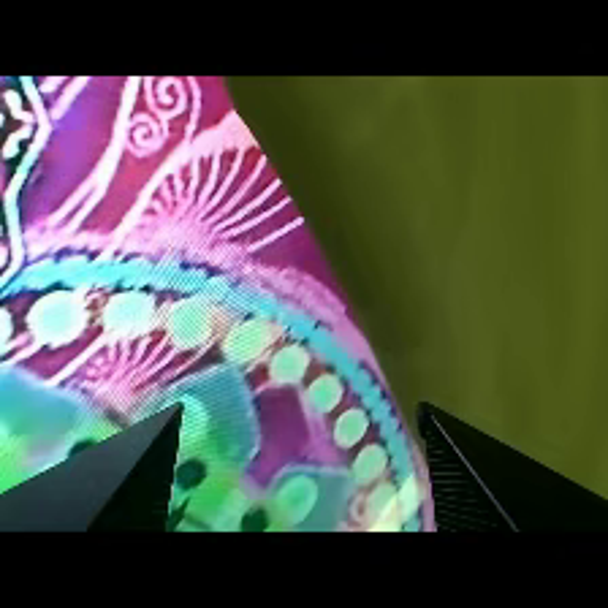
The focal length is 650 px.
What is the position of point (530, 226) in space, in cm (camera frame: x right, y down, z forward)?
(9.7, -3.5, 25.6)

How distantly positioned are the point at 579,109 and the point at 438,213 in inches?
2.98

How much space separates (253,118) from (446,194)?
7.9 cm

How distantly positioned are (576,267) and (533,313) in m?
0.03

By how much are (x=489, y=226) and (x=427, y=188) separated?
0.03 m

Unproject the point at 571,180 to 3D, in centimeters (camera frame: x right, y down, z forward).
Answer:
(11.5, -5.4, 26.0)

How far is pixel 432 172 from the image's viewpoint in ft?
0.75

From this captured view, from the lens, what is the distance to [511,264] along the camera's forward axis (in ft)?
0.84

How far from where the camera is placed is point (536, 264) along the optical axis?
262mm

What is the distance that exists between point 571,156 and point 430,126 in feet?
0.23

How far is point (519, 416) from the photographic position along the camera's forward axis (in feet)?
0.91

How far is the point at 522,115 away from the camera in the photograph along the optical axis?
241mm

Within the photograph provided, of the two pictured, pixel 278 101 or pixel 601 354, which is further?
pixel 601 354

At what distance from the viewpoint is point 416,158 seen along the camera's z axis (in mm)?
225

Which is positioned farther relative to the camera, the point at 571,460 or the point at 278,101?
the point at 571,460

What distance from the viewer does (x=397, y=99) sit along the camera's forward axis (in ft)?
0.71

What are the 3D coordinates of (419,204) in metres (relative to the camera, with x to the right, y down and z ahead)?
(0.048, -0.039, 0.229)

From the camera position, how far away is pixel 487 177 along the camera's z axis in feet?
0.79

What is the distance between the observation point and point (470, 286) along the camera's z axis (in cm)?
24.9

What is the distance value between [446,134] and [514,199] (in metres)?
0.04
